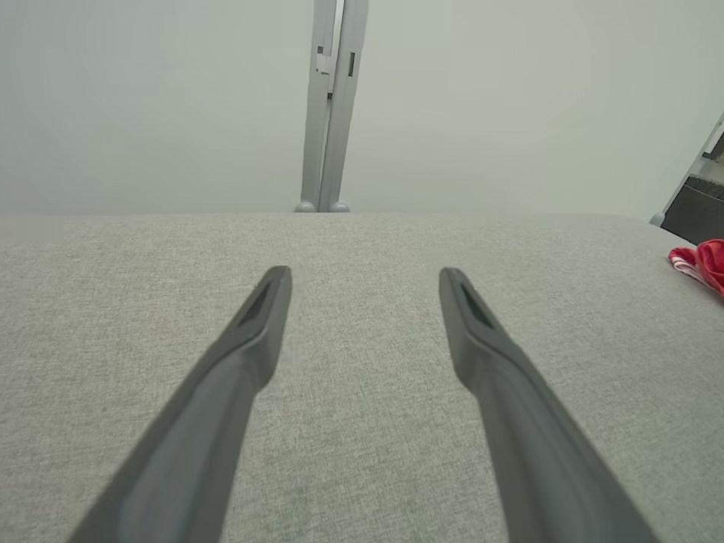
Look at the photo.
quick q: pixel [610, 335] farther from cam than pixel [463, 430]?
Yes.
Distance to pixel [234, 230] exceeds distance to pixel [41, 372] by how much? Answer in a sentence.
I'd say 15.0 centimetres.
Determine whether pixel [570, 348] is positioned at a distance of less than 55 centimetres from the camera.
Yes.
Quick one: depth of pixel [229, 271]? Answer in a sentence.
It's about 27.1 centimetres away.
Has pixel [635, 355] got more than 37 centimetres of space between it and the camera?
No.
